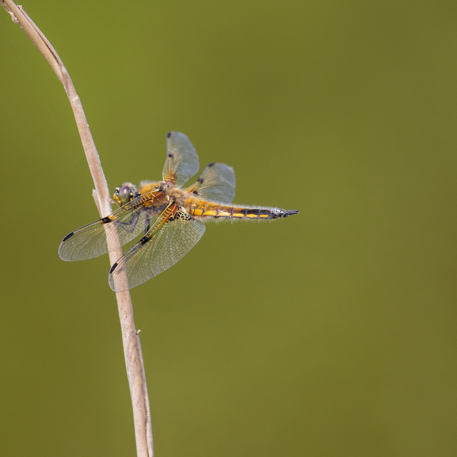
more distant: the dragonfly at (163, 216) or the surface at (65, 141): the surface at (65, 141)
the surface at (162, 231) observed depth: 11.1 cm
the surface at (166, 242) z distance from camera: 11.0 cm
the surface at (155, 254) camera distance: 10.6 cm
